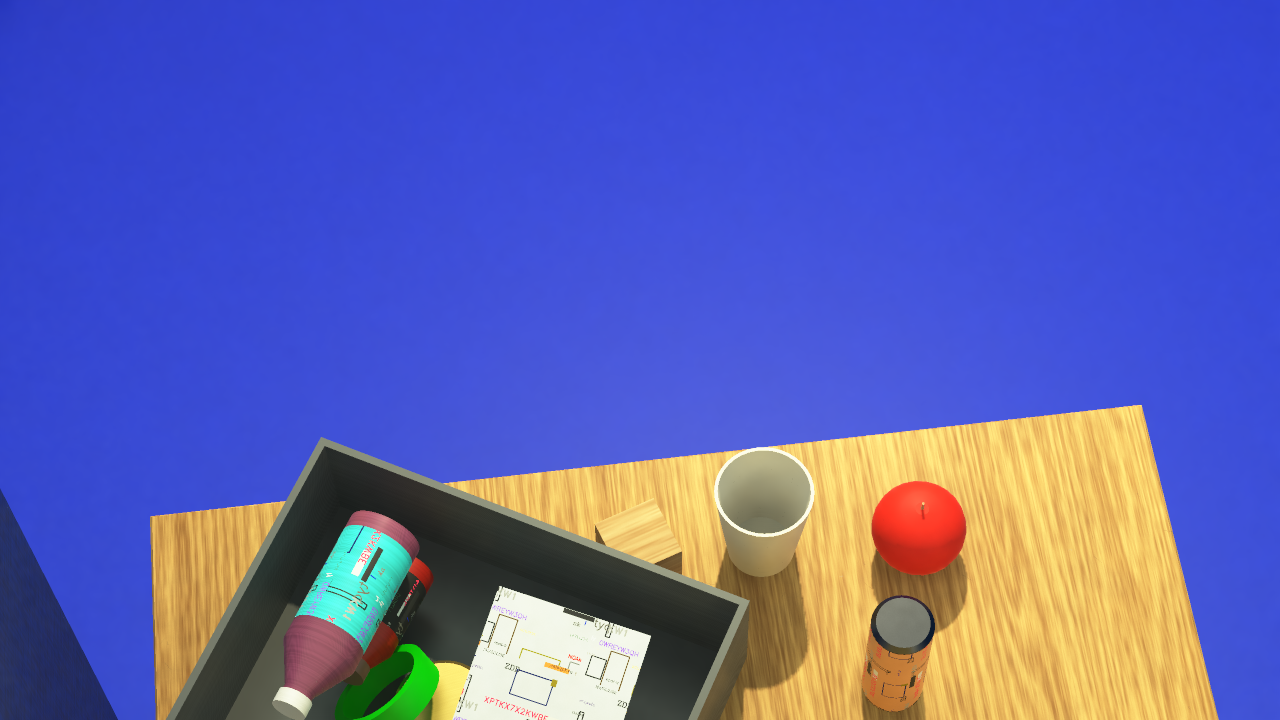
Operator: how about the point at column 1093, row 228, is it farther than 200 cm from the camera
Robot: Yep.
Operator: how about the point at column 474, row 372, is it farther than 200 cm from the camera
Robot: Yep.
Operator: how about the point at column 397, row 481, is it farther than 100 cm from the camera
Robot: Yep.
